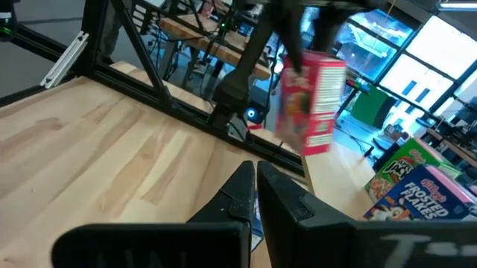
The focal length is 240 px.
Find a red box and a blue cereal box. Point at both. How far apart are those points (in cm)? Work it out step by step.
Red box: at (311, 90), depth ≈ 28.7 cm
Blue cereal box: at (426, 197), depth ≈ 25.8 cm
Difference in the image plane ≈ 16.7 cm
Depth difference = 28.7 - 25.8 = 2.9 cm
Distance = √(difference in the image plane² + depth difference²) = √(16.7² + 2.9²) = 16.9 cm
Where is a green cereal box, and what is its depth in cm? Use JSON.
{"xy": [414, 153], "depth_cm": 37.8}
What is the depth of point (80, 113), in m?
0.489
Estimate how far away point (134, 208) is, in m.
0.371
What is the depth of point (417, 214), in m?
0.260
